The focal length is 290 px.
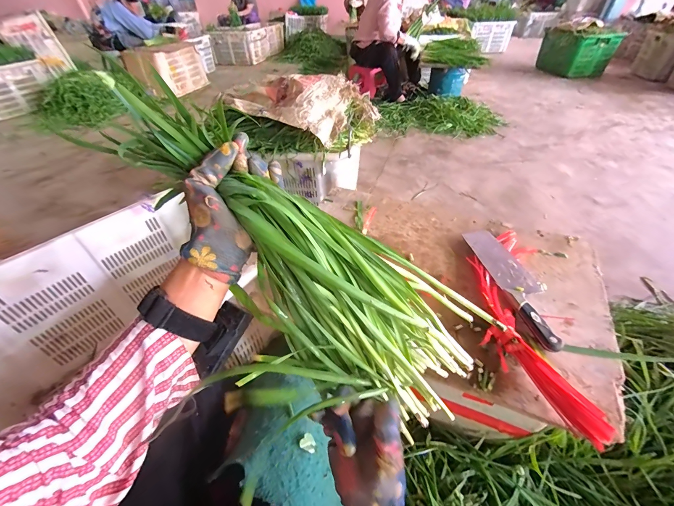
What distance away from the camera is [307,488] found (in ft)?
1.171

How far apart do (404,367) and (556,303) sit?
0.412 metres

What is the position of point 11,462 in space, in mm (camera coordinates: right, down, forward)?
(-218, 140, 197)

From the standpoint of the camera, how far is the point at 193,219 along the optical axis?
0.268 metres

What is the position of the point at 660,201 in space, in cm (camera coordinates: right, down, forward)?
(154.0, -24.5, 140.1)

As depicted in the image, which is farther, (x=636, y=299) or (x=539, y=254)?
(x=636, y=299)

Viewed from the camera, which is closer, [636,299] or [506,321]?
[506,321]

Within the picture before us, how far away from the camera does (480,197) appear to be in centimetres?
139.3

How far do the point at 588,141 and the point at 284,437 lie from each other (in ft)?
7.933

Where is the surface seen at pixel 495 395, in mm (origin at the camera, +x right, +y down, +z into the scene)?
(231, 208, 430)

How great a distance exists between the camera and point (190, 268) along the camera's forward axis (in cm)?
26.7

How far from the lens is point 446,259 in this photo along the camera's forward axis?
0.614 metres

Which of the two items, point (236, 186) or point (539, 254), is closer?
point (236, 186)

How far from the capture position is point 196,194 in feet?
0.869

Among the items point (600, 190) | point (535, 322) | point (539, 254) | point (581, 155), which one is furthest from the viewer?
point (581, 155)

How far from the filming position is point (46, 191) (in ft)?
5.075

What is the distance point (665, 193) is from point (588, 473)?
157.3 centimetres

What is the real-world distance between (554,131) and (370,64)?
138.9cm

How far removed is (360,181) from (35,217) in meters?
1.587

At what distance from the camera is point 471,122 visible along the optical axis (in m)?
2.001

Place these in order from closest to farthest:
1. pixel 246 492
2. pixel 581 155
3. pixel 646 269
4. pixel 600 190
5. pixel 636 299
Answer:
pixel 246 492 → pixel 636 299 → pixel 646 269 → pixel 600 190 → pixel 581 155

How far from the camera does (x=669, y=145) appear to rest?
5.895ft

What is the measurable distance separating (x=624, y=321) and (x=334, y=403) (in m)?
0.940
